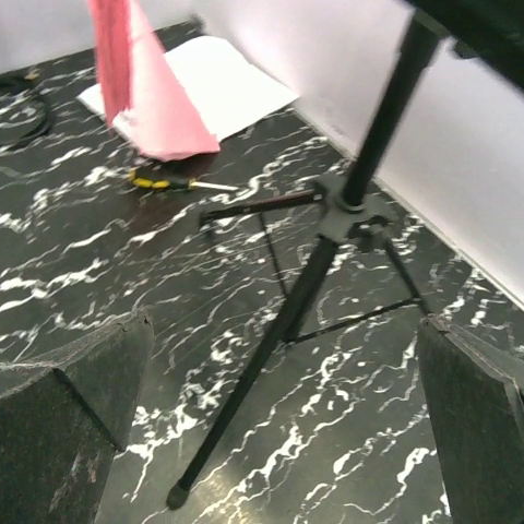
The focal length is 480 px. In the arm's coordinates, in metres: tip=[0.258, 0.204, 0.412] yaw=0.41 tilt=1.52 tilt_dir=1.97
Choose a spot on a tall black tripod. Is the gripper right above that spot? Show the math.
Tall black tripod: at (324, 252)
Going straight down, the gripper lands at: (214, 523)
Gap right in the picture ≈ 0.056 m
Gap up in the picture ≈ 0.153 m
Picture right, in the arm's axes = (cos(yaw), sin(yaw)) = (cos(0.41), sin(0.41)) = (0.917, 0.399)
Picture up, in the arm's axes = (-sin(yaw), cos(yaw)) = (-0.399, 0.917)
Move = gap right * picture right + gap up * picture up = 0.056 * (0.917, 0.399) + 0.153 * (-0.399, 0.917) = (-0.010, 0.163) m
New position = tip + move = (0.258, 0.204) + (-0.010, 0.163) = (0.248, 0.367) m
Distance to move = sqrt((-0.010)^2 + 0.163^2) = 0.163 m
Lined up (within 0.02 m)? 0.163 >= 0.02, so no
